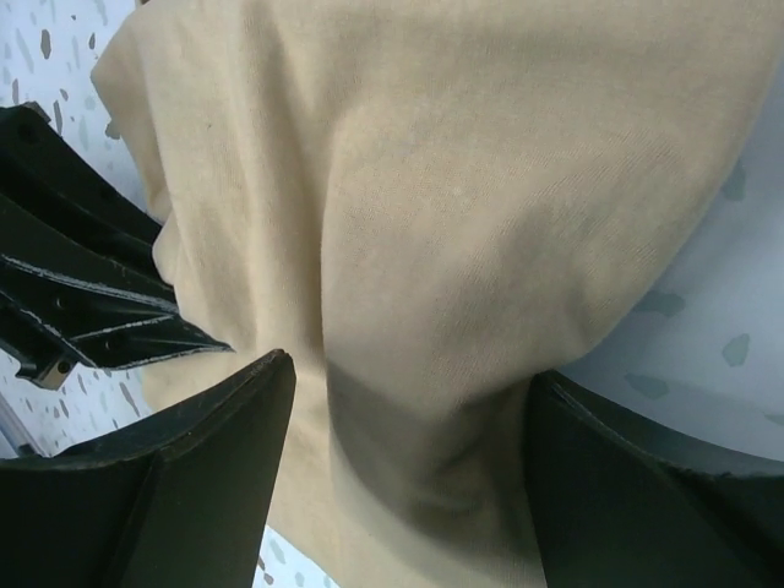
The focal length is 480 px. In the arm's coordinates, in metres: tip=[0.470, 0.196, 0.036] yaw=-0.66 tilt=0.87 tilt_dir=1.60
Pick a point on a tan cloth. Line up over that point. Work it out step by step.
Tan cloth: pixel (423, 196)
Where the gripper would land: (397, 359)
Offset right in the picture ≈ 0.017 m
Offset up in the picture ≈ 0.050 m
Picture right, in the arm's axes = (cos(yaw), sin(yaw)) = (cos(-0.66), sin(-0.66)) = (0.790, -0.613)
Picture up, in the arm's axes = (-sin(yaw), cos(yaw)) = (0.613, 0.790)
Move = offset right × picture right + offset up × picture up = 0.017 × (0.790, -0.613) + 0.050 × (0.613, 0.790) = (0.044, 0.029) m
Goal = tip + move = (0.470, 0.196) + (0.044, 0.029) = (0.514, 0.225) m
Distance to move = √(0.044² + 0.029²) = 0.053 m
Lined up before moving (within 0.02 m)? 0.053 ≥ 0.02, so no
